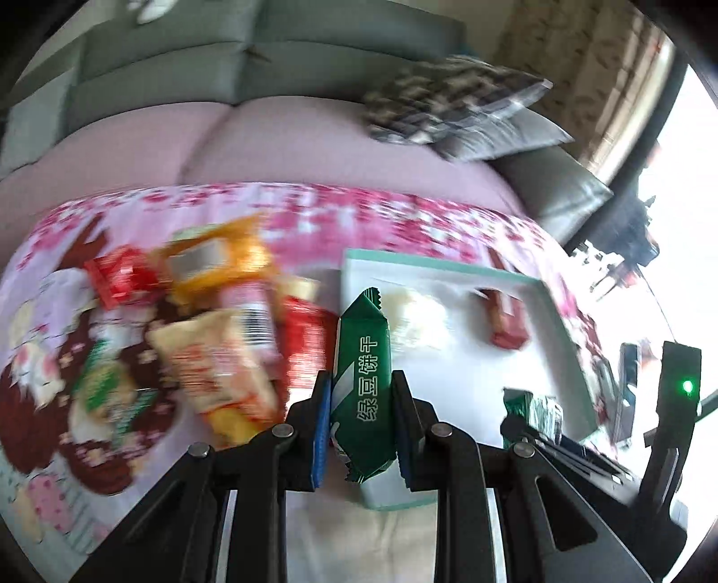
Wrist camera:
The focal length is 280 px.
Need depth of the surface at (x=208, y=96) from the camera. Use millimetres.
586 mm.

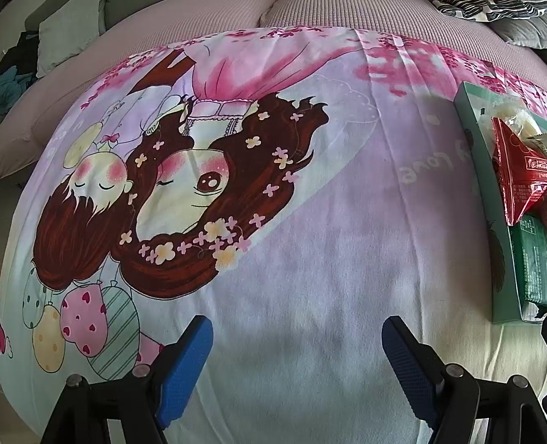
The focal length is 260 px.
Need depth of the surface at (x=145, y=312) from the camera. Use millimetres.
152 mm.

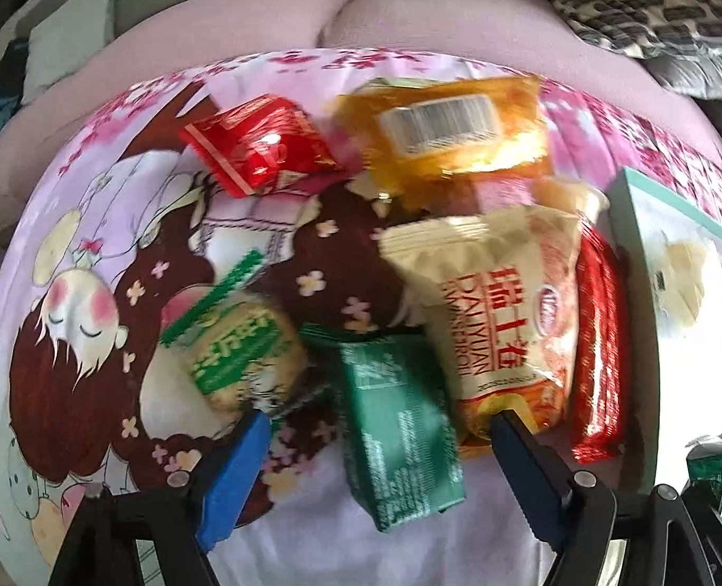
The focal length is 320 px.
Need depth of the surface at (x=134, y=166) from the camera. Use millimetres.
186 mm.

